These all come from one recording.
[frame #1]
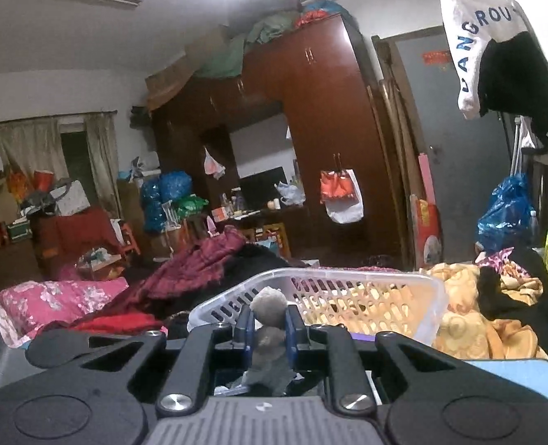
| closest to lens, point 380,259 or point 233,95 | point 380,259 |
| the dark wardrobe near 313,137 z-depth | 8.5 feet |
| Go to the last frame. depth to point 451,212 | 7.6 feet |
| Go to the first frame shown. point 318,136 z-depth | 8.4 feet |
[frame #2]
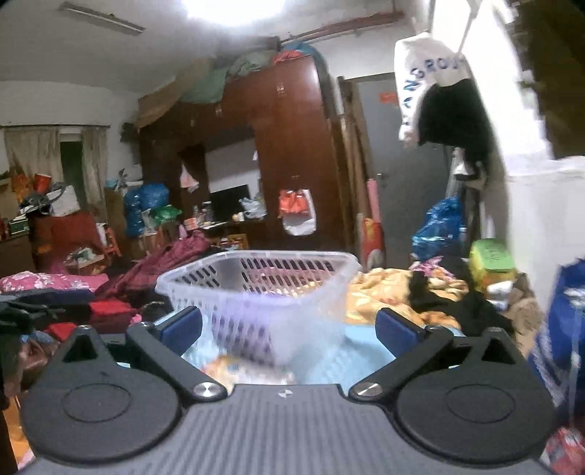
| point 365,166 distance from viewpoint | 8.9 feet |
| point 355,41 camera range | 8.4 feet |
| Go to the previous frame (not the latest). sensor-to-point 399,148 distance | 8.1 feet |
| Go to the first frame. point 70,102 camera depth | 10.3 feet |
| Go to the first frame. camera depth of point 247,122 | 10.7 feet |
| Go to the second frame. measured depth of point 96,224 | 9.4 feet |
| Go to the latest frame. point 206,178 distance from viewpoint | 11.8 feet |
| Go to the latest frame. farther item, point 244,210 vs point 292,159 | point 244,210 |
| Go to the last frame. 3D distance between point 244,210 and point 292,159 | 2.8 feet |
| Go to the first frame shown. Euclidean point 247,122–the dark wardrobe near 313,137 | 3.3 feet |
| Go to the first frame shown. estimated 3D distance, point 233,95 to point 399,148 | 5.5 feet |
